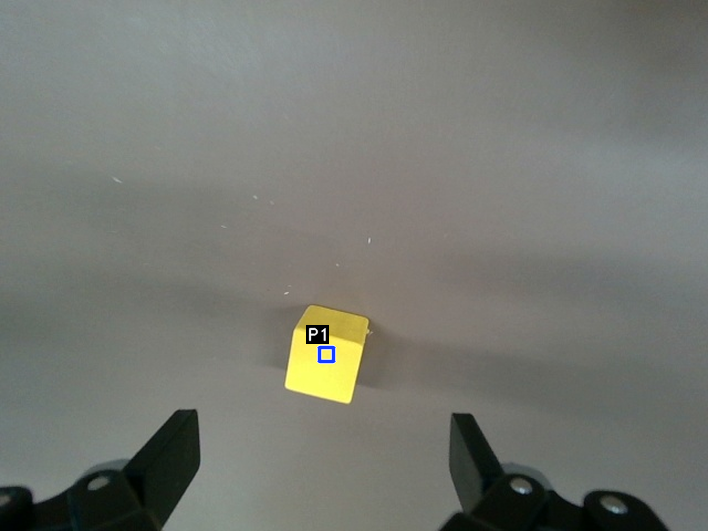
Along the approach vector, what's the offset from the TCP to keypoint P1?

12.9 centimetres.

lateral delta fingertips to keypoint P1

0.9 centimetres to the left.

